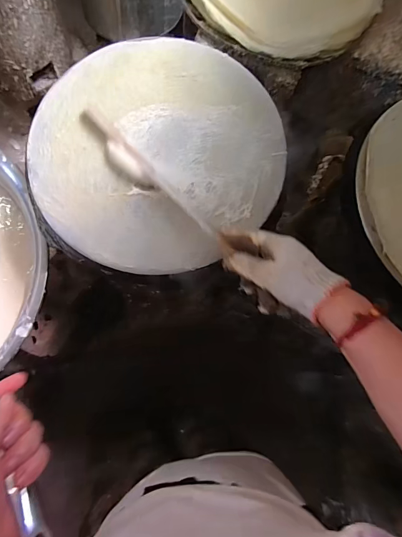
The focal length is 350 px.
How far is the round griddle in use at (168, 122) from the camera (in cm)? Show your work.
Endpoints: (26, 156), (286, 156)
Actual span ≈ 38.2 cm
Span in pixels = 286 - 26 = 260 px
Distance from the camera = focal length · actual span / span in pixels = 350 · 38.2 / 260 = 51.4 cm
